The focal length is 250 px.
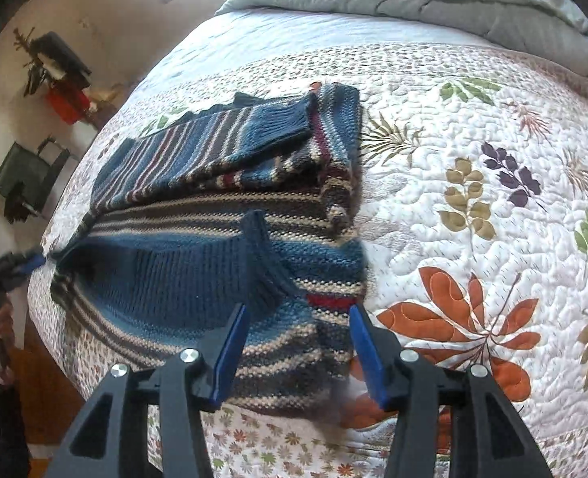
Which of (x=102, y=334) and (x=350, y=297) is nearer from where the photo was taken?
(x=350, y=297)

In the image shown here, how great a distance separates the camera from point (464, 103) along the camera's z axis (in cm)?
23.6

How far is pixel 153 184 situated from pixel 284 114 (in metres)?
0.189

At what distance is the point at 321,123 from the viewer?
0.244 m

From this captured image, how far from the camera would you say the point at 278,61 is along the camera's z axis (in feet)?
1.461

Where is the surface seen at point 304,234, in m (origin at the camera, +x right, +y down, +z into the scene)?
(0.009, -0.004, 0.210)

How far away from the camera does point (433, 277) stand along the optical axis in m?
0.170

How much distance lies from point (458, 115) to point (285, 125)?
0.220 metres

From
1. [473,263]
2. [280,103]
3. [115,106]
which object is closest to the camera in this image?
[473,263]

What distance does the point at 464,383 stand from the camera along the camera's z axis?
57 mm

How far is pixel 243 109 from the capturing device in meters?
0.313

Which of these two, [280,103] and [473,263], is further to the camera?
[280,103]

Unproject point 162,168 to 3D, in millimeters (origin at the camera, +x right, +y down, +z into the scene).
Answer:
(-191, -103, 312)

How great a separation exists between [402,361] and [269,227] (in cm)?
17.5

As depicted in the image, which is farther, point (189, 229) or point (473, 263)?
point (189, 229)

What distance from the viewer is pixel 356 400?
15.4 cm

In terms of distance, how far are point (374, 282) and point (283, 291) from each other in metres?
0.071

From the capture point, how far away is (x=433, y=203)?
196 millimetres

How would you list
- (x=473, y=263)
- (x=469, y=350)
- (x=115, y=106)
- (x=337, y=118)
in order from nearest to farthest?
(x=469, y=350)
(x=473, y=263)
(x=337, y=118)
(x=115, y=106)

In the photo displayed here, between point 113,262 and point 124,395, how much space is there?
27.7cm

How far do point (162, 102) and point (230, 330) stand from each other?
2.285ft

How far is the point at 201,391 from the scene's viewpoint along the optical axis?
0.203 ft

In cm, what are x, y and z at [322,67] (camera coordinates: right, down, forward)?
(5.0, -31.9, 37.5)
